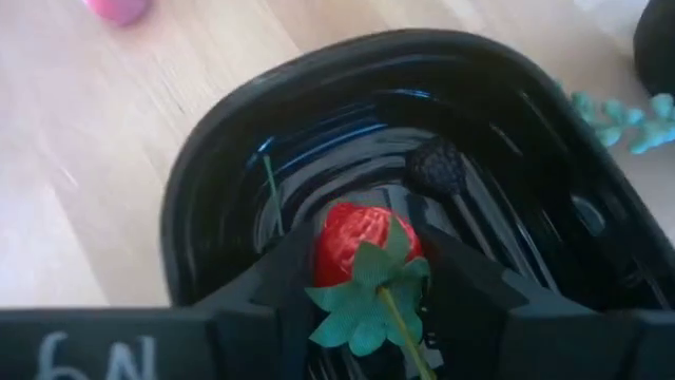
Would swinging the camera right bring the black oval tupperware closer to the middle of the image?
no

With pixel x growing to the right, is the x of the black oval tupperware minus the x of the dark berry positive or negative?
negative

